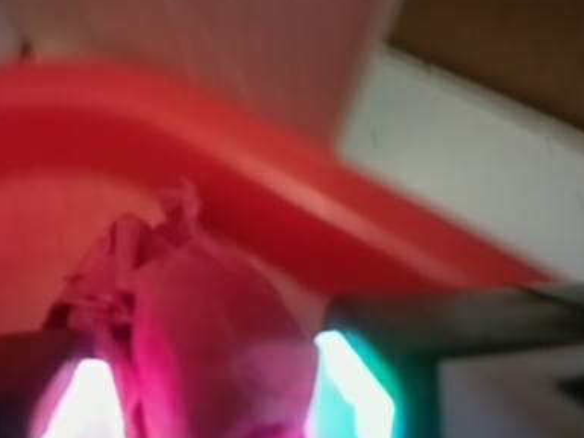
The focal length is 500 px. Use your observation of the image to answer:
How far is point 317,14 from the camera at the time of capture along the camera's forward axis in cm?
6.3

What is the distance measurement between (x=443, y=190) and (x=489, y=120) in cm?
2.0

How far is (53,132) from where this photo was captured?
88mm

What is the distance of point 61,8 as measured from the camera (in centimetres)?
9.2

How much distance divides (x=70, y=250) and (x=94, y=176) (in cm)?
1.5

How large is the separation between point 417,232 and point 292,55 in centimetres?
3.3

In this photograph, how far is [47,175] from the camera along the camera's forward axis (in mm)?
90

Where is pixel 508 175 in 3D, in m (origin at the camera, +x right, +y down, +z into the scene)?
(0.043, -0.009, 0.105)

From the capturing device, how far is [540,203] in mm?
103

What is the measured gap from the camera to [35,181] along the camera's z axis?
3.54 inches

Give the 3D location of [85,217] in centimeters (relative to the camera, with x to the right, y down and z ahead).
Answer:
(-3.8, 0.0, 8.9)

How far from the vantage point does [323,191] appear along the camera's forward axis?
0.267 ft

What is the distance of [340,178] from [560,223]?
0.05m

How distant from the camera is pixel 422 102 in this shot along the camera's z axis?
10.8 centimetres

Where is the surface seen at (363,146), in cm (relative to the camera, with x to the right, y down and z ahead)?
(1.4, -1.5, 10.4)

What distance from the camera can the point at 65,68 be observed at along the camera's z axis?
8.6 cm
